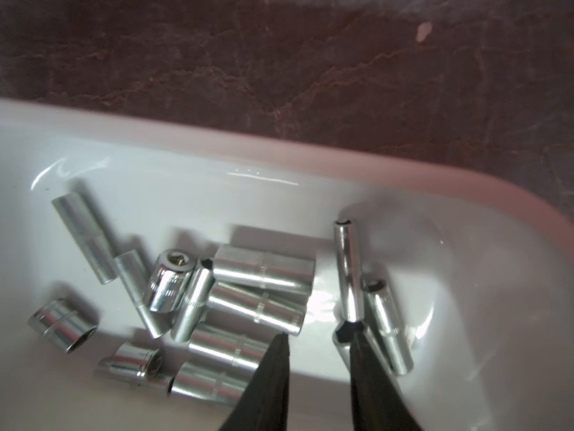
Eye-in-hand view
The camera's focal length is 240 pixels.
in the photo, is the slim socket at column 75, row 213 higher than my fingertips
yes

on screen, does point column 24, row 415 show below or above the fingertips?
below

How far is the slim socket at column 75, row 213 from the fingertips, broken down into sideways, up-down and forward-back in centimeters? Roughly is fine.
left: 13 cm, up: 3 cm and forward: 5 cm

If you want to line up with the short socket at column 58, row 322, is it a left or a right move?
left

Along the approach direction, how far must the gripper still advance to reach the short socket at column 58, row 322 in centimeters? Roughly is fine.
approx. 3 cm

